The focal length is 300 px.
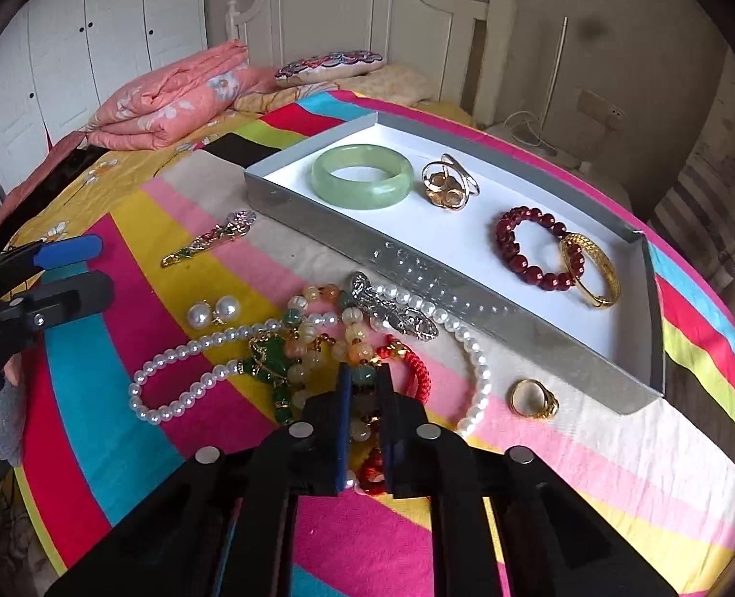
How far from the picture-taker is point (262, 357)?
12.7 centimetres

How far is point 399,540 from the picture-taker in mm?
89

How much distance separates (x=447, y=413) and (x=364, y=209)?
143 mm

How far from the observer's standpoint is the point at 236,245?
0.183 m

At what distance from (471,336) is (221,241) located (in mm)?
165

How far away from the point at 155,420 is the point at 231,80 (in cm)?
117.5

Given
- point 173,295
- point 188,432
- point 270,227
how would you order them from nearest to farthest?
point 188,432
point 173,295
point 270,227

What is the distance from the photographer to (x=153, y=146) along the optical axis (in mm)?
692

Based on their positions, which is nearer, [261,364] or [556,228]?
[261,364]

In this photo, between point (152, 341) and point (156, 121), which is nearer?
point (152, 341)

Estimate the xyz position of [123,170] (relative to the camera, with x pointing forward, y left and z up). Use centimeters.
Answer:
(64.4, 77.0, 40.8)

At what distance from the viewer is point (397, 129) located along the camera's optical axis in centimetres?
26.9

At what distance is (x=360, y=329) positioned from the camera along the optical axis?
0.457 feet

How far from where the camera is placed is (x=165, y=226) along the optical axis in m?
0.197

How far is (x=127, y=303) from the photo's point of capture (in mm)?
150

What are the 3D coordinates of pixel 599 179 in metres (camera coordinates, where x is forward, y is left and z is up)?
(0.645, -0.701, 0.360)

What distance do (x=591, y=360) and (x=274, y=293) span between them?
168 millimetres

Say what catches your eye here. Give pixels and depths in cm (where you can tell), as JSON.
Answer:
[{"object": "green jade bangle", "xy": [362, 175]}, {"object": "silver clip", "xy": [394, 309], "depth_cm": 14.7}, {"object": "gold bangle", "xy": [597, 275]}, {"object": "grey tray", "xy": [457, 289], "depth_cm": 13.9}, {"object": "red cord bracelet", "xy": [416, 363]}, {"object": "dark red bead bracelet", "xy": [530, 250]}]
